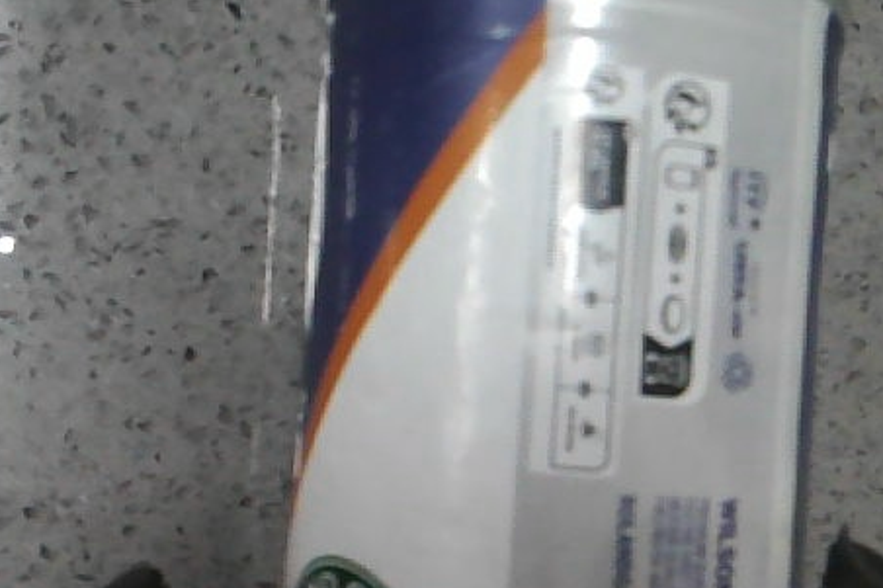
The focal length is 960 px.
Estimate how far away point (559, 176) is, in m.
0.100
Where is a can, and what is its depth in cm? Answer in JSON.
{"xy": [569, 225], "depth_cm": 10.1}
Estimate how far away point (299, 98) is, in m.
0.164
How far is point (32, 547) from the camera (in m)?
0.153
